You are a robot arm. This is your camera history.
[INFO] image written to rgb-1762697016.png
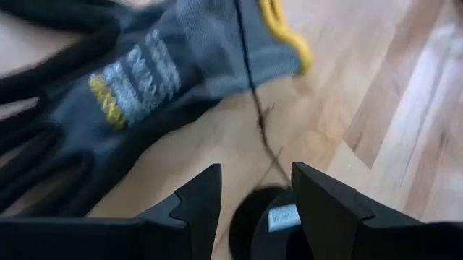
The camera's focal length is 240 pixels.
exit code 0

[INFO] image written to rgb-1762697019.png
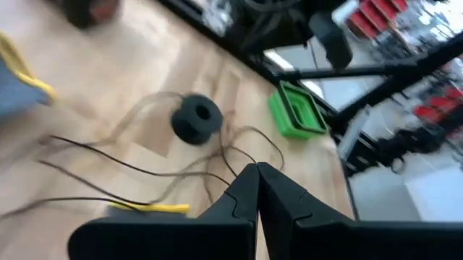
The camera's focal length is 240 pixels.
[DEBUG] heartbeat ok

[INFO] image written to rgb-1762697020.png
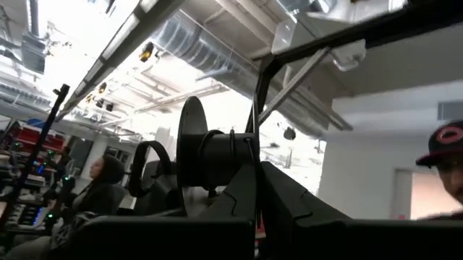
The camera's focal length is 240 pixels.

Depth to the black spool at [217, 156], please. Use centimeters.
12.3 centimeters.
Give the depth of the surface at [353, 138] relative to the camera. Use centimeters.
360.8 centimeters.
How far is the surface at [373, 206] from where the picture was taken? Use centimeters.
316.7 centimeters.
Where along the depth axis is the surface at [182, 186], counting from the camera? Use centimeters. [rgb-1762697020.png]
11.9 centimeters.
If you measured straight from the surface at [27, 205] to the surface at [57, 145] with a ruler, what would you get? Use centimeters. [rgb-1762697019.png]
5.9 centimeters.
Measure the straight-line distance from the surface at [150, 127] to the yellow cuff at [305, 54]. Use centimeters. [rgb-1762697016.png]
9.1 centimeters.
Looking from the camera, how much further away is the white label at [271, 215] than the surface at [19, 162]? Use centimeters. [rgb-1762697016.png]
6.5 centimeters.
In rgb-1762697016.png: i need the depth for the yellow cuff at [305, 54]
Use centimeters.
12.4 centimeters.
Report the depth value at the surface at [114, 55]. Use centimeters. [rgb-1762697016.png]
11.5 centimeters.
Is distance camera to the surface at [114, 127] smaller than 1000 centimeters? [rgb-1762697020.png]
Yep.
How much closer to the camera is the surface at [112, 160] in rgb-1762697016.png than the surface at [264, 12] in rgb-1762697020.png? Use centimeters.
216.3 centimeters.
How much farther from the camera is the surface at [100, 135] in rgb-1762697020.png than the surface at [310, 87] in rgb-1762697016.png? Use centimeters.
506.2 centimeters.
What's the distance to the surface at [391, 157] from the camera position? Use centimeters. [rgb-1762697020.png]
319.8 centimeters.
